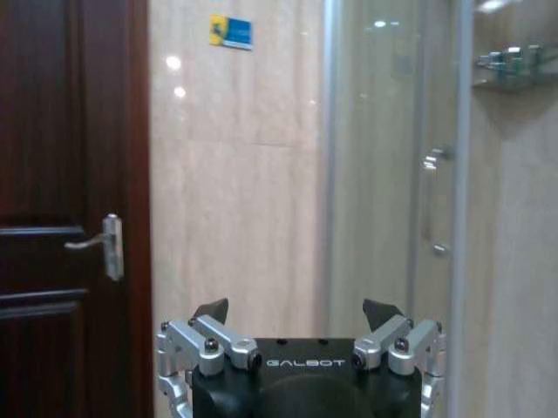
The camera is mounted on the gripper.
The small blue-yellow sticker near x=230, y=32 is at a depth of 83.5 cm.
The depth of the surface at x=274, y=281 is 91.5 cm.
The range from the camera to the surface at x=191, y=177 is 82.6 cm.
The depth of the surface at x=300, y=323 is 94.9 cm.
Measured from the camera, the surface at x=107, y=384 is 89.8 cm away.
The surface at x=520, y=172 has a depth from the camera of 114.9 cm.
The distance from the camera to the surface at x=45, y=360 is 84.7 cm.
